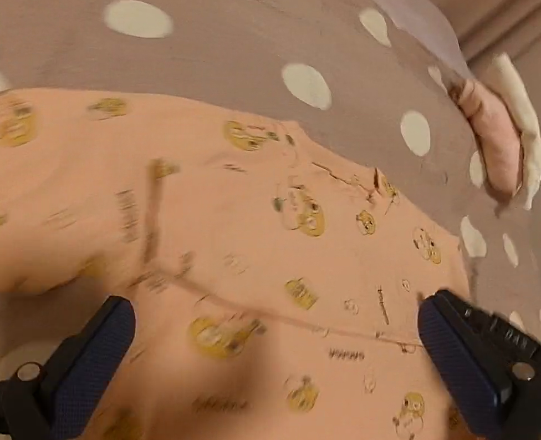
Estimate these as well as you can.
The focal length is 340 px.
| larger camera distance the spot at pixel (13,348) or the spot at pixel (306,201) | the spot at pixel (306,201) |
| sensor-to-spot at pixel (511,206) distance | 612mm |
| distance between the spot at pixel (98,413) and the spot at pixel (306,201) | 210mm |
